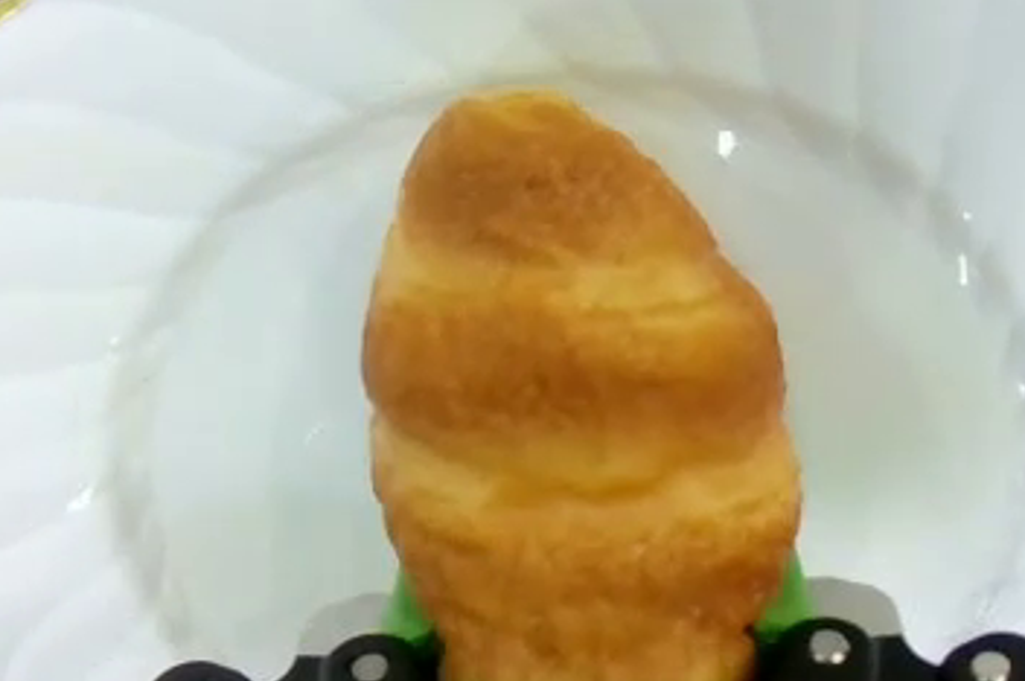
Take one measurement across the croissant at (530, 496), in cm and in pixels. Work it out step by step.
Real size ≈ 4.4 cm
Endpoints: (384, 517), (796, 458)
Size in the image = √((796 - 384)² + (517 - 458)²) = 416 px
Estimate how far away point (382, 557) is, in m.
0.15
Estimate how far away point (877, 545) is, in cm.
15.3
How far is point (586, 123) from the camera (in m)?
0.10
